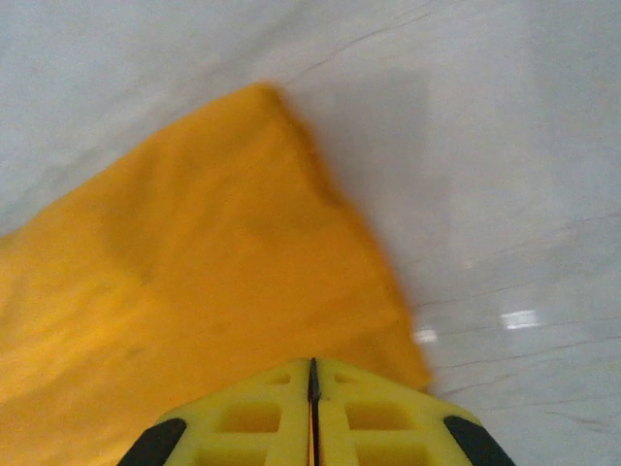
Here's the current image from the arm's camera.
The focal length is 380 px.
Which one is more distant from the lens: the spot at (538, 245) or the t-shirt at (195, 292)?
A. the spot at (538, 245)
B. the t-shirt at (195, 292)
B
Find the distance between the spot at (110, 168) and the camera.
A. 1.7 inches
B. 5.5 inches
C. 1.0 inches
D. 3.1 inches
B
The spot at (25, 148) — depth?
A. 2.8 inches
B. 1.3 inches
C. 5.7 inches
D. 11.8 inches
C
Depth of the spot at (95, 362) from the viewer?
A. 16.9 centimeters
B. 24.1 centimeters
A
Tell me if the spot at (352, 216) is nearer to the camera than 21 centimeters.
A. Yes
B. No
A
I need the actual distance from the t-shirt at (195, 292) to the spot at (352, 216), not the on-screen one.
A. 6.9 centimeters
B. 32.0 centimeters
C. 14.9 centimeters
A
